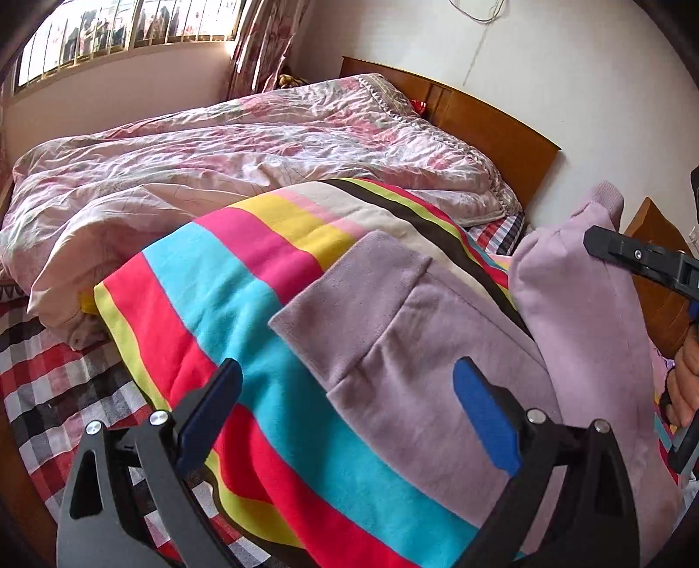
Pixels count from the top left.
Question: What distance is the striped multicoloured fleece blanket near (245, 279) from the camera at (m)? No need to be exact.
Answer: 0.19 meters

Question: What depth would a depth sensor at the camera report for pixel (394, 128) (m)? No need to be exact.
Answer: 1.18 meters

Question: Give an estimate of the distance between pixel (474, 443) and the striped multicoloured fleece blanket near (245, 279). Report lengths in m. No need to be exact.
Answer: 0.20 meters

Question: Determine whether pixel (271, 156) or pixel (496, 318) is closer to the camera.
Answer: pixel (496, 318)

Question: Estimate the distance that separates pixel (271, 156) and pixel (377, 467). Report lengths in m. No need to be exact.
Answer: 0.57 meters

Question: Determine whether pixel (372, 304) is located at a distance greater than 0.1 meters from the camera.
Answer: yes

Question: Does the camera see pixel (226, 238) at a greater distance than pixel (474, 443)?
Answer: yes

